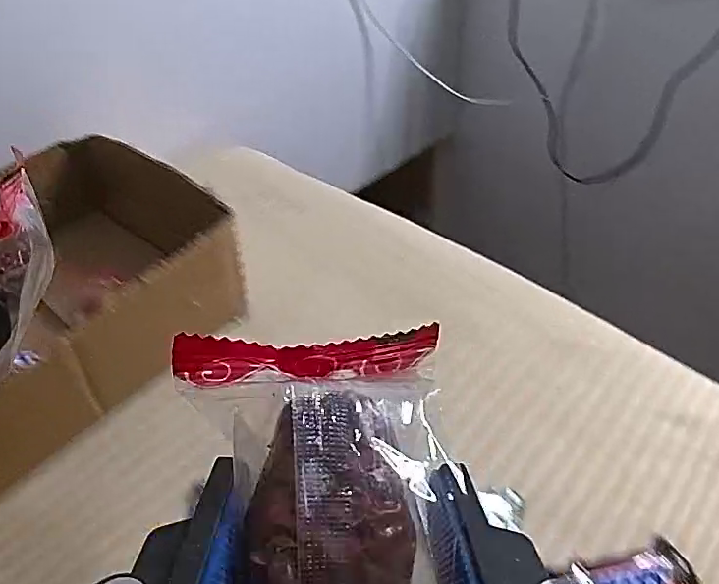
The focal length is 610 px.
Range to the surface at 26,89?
329 mm
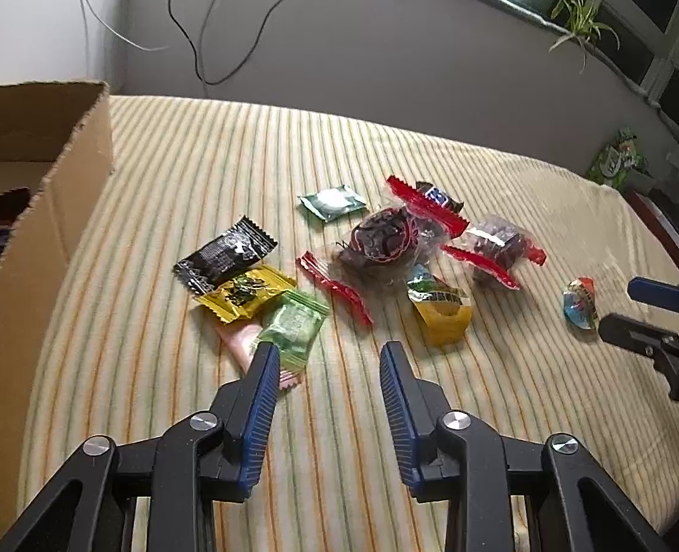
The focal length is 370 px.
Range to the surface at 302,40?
545 mm
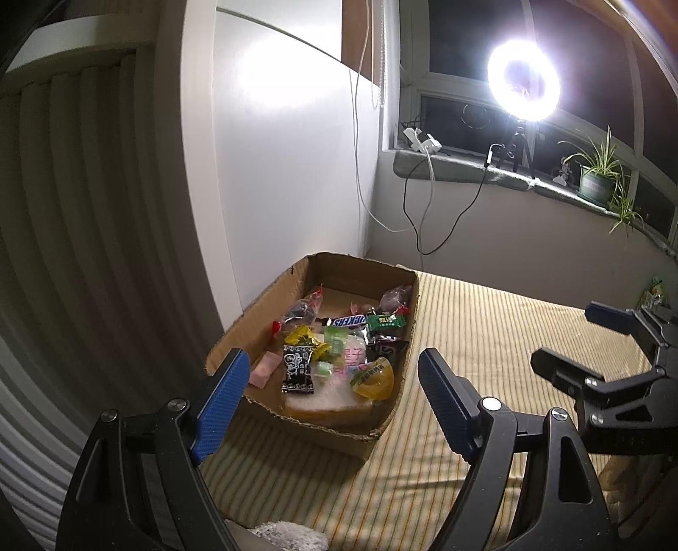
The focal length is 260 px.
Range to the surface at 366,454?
177 mm
